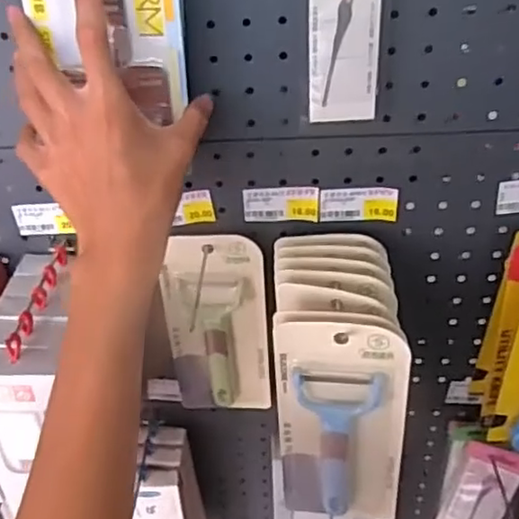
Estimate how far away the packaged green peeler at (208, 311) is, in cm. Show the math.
Endpoints: (209, 235), (218, 408)
Physical size ≈ 15.7 cm
Size in the image = √((218 − 209)² + (408 − 235)²) = 173 px
Focal length ≈ 630 px
Depth = focal length × physical size / size in the image = 630 × 15.7 / 173 = 57.2 cm
